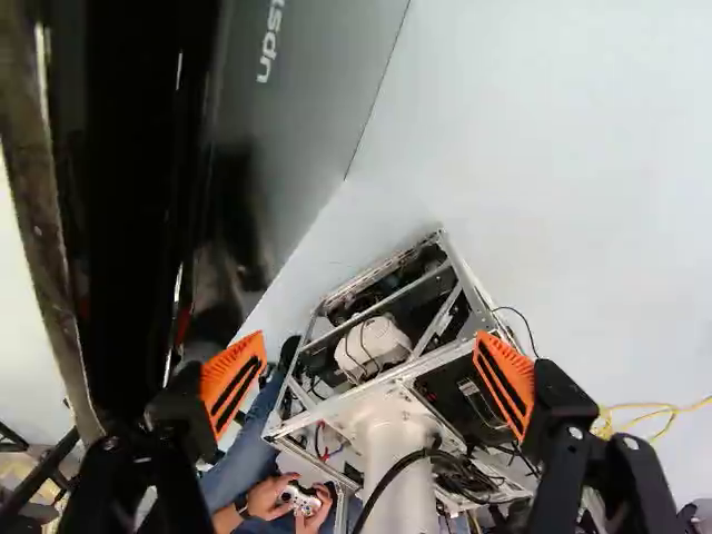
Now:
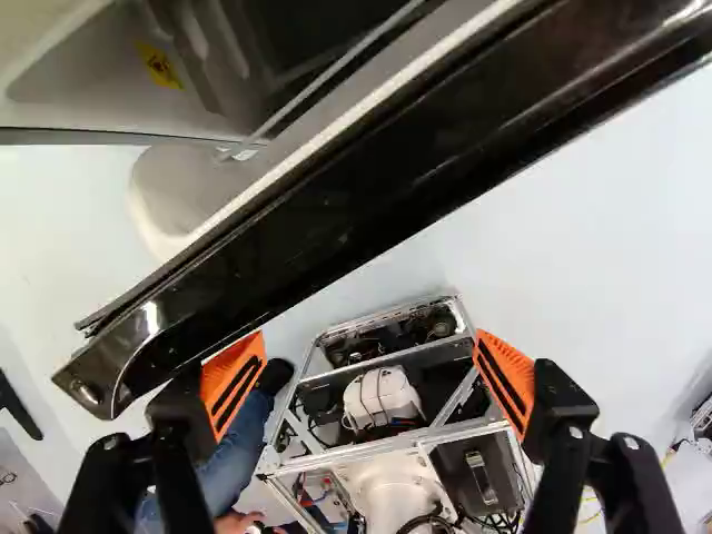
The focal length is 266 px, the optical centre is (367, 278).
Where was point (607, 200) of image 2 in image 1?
[593, 69]
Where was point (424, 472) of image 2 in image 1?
[410, 407]
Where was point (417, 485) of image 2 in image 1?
[407, 421]
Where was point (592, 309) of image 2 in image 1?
[607, 206]
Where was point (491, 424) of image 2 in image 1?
[463, 345]
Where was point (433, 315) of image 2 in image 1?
[422, 256]
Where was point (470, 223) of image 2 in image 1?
[437, 145]
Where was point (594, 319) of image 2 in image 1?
[612, 217]
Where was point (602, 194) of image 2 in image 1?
[584, 63]
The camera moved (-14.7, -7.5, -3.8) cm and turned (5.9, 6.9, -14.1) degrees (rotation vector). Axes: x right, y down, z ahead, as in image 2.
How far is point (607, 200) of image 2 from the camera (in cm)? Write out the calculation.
In image 1: (593, 69)
Lens distortion: too large to triangulate
Estimated depth ≈ 81.5 cm
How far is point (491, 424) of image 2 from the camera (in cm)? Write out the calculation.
In image 1: (463, 345)
Lens distortion: small
Without the rotation = (463, 345) rotated by (-5.9, -6.9, 14.1) degrees = (409, 390)
Disparity in x = 409 − 491 = -82 px
Pixels from centre = 409 − 367 = 42 px
Depth = (focal length × move right − pixels from centre × move ahead) ÷ disparity = (266 × (-14.7) − 42 × (-3.8)) ÷ (-82) = (-3910.2 − (-159.6)) ÷ (-82) = -3750.6 ÷ (-82) = 45.7 cm
